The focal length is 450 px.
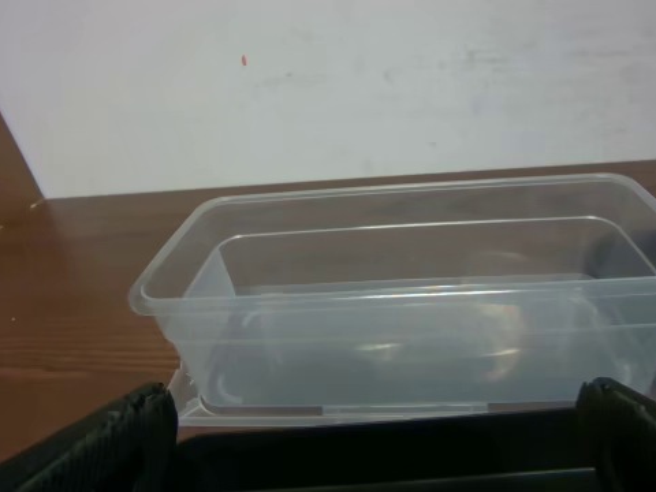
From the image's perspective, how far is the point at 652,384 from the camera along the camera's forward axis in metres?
0.254

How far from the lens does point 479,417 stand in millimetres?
242

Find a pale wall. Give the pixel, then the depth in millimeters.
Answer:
(371, 82), 550 millimeters

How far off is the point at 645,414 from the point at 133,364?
0.360 meters

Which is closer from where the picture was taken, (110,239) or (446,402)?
(446,402)

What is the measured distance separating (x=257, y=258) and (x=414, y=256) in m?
0.131

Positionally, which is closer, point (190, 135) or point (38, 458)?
point (38, 458)

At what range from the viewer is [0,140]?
636 millimetres

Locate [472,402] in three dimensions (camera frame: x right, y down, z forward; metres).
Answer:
(0.090, 0.098, 0.269)

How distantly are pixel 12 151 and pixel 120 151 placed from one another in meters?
0.149

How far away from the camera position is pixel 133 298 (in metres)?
0.256

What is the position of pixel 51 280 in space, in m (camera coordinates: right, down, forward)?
(-0.286, 0.036, 0.490)

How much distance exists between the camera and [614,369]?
25.1 centimetres

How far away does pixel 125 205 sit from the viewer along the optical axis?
0.642 m

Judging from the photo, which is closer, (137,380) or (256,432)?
(256,432)

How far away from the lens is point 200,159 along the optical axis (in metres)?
0.632

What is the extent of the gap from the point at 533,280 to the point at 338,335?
19.8cm

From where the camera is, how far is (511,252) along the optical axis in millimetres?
346
